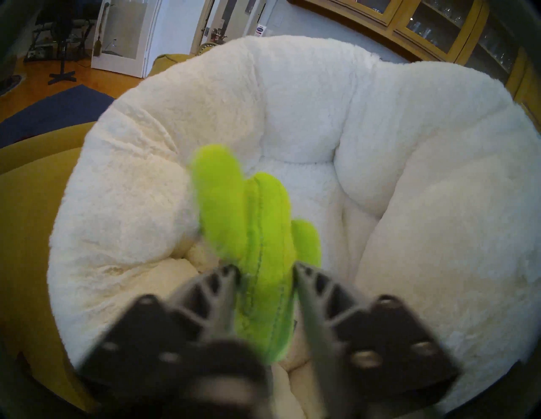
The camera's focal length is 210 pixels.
Estimate how far the spot at [446, 72] lies from the spot at [451, 197] in the physical scene.
Roughly 10.7 cm
Along the viewing direction, how far away is the spot at [231, 229]?
Roughly 9.2 cm
Estimate depth: the spot at [178, 173].
Roughly 20.1 cm
Give the 3D distance separating the spot at [82, 79] and the spot at [124, 60].
Roughly 63.3 cm
Has the spot at [82, 79] got more than 420 cm of space between it and the camera?
No
The spot at [183, 45] nearer to the lens than the spot at [451, 197]?
No
What's the camera depth reading for the spot at [446, 72]?
Roughly 12.9 cm
Tell me how far it is between the spot at [231, 229] and the spot at [183, 45].
Roughly 368.4 cm
